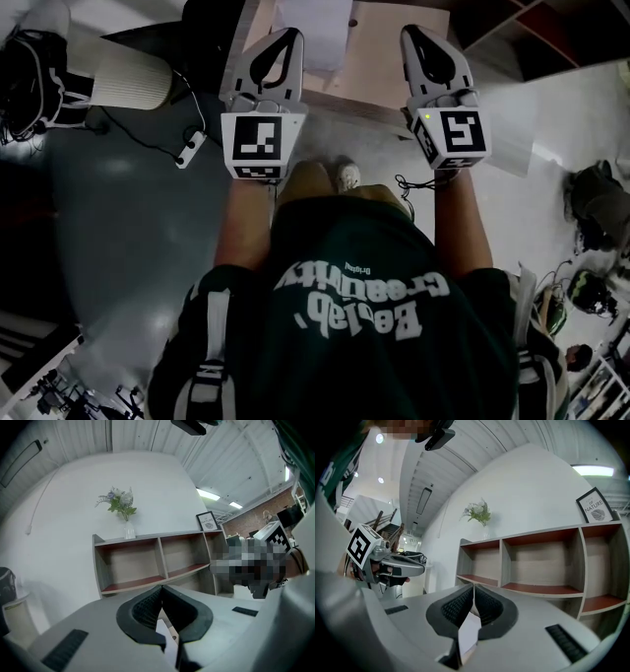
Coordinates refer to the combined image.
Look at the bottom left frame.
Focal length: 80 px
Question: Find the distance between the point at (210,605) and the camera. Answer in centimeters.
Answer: 4.8

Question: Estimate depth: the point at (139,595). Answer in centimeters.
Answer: 7.4

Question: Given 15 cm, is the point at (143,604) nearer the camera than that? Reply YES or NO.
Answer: YES

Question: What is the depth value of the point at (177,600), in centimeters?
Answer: 7.2

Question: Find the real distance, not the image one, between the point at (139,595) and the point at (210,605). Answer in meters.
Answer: 0.068

